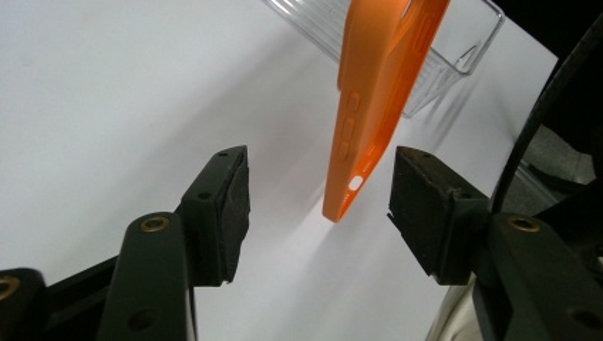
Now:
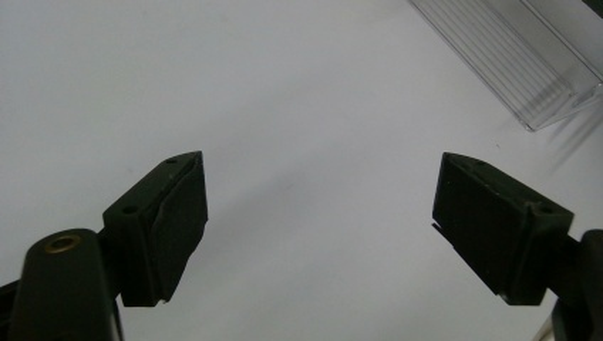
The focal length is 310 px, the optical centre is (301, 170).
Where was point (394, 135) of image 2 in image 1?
[260, 159]
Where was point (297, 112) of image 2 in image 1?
[141, 160]
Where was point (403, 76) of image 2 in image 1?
[263, 87]
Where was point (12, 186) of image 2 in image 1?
out of view
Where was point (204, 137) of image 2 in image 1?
[19, 220]
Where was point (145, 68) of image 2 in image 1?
out of view
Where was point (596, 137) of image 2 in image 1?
[468, 109]
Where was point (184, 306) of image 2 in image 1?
out of view
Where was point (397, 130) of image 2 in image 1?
[263, 151]
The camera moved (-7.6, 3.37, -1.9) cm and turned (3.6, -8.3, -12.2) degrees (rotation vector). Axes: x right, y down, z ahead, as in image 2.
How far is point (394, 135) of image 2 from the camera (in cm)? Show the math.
Match in image 1: (260, 159)
Lens distortion: small
Corrected for the turn = (260, 159) rotated by (-3.6, 8.3, 12.2) degrees = (306, 175)
Disparity in x = 306 - 394 = -88 px
Pixels from centre = 306 - 301 = 5 px
Depth = (focal length × move right - pixels from centre × move ahead) / disparity = (310 × (-7.6) - 5 × (-1.9)) / (-88) = (-2356 - (-9.5)) / (-88) = -2346.5 / (-88) = 26.7 cm
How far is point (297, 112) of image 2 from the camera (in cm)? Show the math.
Match in image 1: (141, 160)
Lens distortion: small
Corrected for the turn = (141, 160) rotated by (-3.6, 8.3, 12.2) degrees = (198, 152)
Disparity in x = 198 - 297 = -99 px
Pixels from centre = 198 - 301 = -103 px
Depth = (focal length × move right - pixels from centre × move ahead) / disparity = (310 × (-7.6) - (-103) × (-1.9)) / (-99) = (-2356 - 195.7) / (-99) = -2551.7 / (-99) = 25.8 cm
